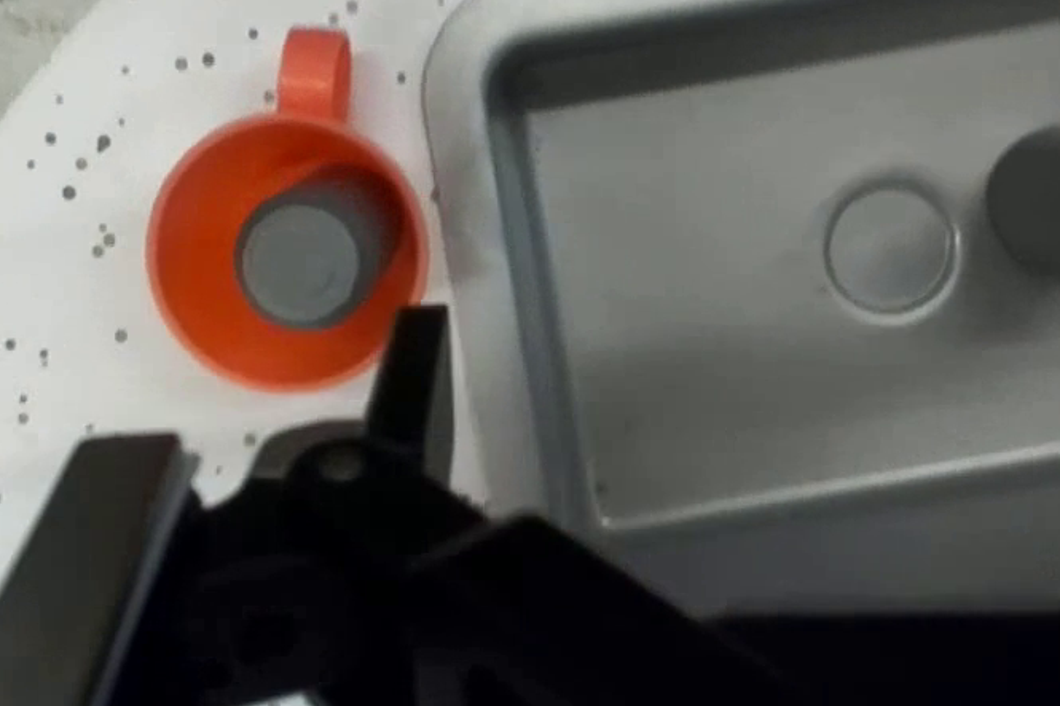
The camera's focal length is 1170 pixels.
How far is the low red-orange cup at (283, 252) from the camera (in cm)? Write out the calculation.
Physical size ≈ 5.8 cm
Edges: (194, 357), (375, 146)
Size in the image = √((375 − 194)² + (357 − 146)²) = 278 px
Distance = focal length × physical size ÷ size in the image = 1170 × 5.8 ÷ 278 = 24.4 cm
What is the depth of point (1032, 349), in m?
0.355
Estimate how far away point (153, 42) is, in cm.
27.2
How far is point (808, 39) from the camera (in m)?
0.341
